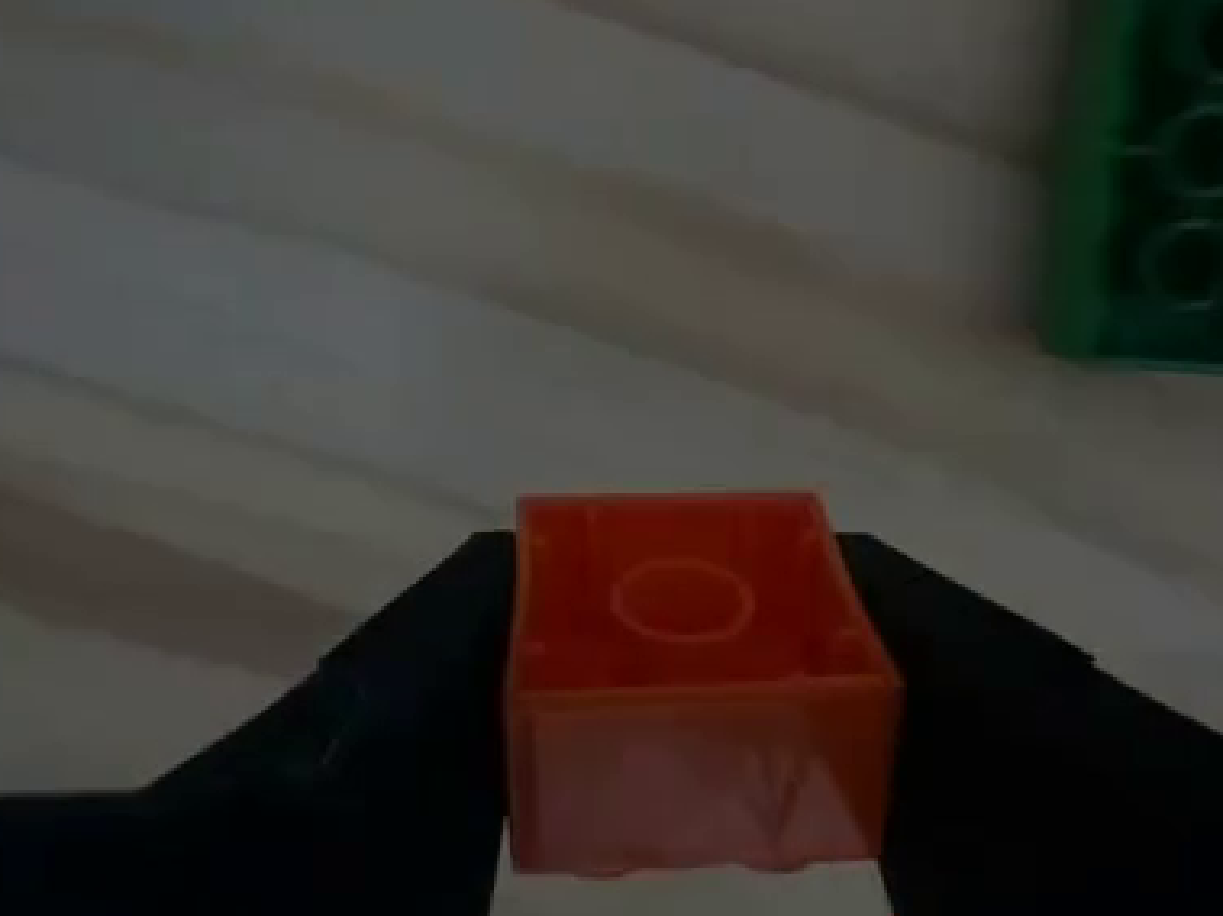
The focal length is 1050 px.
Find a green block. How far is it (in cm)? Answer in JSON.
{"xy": [1195, 137], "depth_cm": 15.1}
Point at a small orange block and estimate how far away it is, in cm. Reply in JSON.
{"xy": [672, 669], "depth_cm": 8.6}
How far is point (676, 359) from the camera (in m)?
0.185
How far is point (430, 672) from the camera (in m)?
0.073
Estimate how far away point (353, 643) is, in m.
0.079
